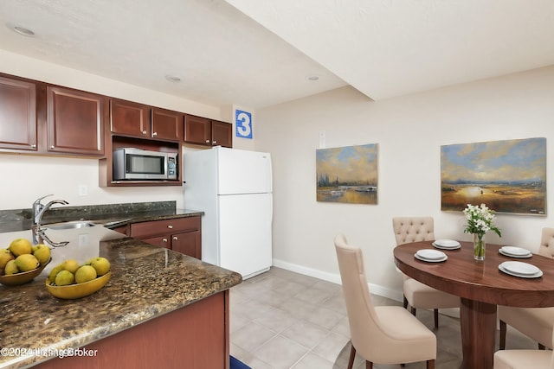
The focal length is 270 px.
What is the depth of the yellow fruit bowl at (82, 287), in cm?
81.8
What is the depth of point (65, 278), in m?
0.812
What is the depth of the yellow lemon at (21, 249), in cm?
101.3
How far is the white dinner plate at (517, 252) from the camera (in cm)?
187.9
